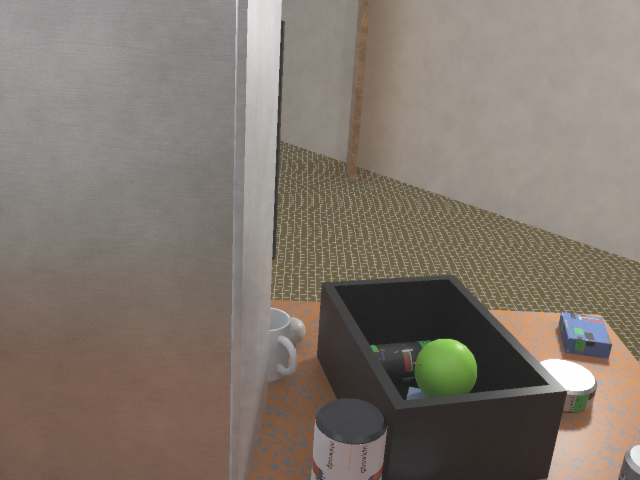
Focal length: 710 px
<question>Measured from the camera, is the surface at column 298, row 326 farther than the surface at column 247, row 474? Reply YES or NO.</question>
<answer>YES</answer>
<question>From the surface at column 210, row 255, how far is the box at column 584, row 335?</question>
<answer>71.8 cm</answer>
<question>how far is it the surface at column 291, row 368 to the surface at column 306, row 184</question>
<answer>301.7 cm</answer>
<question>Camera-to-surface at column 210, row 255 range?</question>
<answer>59.5 cm</answer>
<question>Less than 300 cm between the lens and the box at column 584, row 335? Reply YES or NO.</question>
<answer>YES</answer>
